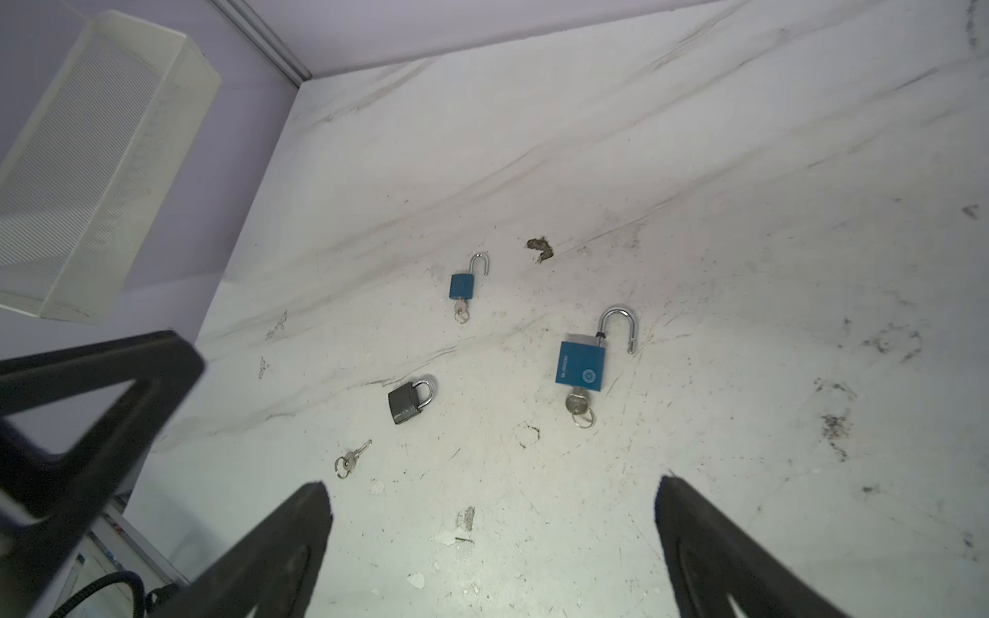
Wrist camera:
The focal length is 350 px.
Prompt: Which direction, left or right, aligns the end effector with the small blue padlock @ 461,281?
Response: left

Prompt: Give the straight-line distance between the dark grey padlock @ 407,406 and the tool tip. Answer in cm.
Response: 27.1

Prompt: can u tell if the small silver key @ 352,456 is left or right of gripper
Response: left

Prompt: Depth estimate for the small silver key @ 352,456, please. Answer in cm.
Response: 37.1

Prompt: What forward distance along the gripper's axis separates the fingertips from the small blue padlock @ 461,281, in cm?
Response: 27.7

